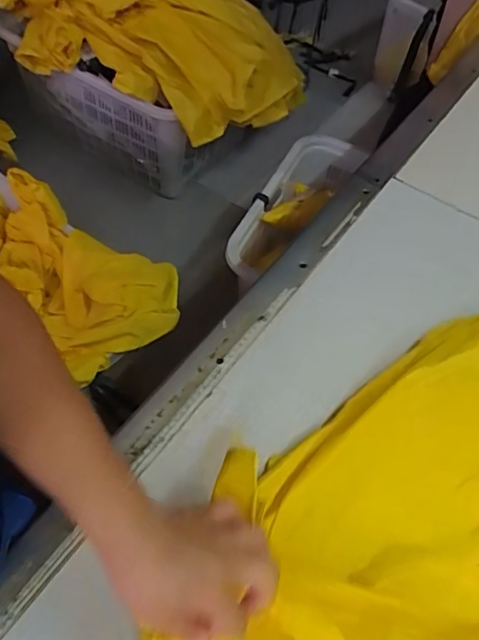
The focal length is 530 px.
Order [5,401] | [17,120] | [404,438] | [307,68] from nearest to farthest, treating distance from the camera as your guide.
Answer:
[5,401] → [404,438] → [17,120] → [307,68]

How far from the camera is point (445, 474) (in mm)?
527

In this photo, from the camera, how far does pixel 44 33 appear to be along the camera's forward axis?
1476 millimetres

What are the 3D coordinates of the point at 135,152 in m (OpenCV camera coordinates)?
(-0.353, -0.568, 1.789)

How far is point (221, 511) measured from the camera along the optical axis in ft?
1.391

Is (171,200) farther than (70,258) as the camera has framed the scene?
Yes

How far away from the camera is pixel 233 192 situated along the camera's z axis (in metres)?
1.988

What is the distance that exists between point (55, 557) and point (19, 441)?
0.180m

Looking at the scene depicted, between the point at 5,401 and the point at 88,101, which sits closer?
the point at 5,401

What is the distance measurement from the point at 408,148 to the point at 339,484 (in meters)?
0.602

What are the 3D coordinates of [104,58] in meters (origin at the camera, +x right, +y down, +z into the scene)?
(-0.385, -0.744, 1.491)

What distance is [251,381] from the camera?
606mm

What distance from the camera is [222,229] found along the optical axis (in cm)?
184.9

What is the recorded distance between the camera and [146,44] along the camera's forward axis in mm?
1469

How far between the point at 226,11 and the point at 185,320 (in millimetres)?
1009

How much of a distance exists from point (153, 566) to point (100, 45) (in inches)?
58.70

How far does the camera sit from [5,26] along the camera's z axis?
62.59 inches

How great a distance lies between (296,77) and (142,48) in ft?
1.584

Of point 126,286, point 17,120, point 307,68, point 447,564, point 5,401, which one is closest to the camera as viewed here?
point 5,401

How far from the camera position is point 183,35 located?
1.493 metres

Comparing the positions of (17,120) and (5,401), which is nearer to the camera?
(5,401)

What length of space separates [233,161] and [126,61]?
68.3 centimetres

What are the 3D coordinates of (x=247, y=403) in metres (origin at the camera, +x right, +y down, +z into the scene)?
(0.009, 0.091, 0.587)
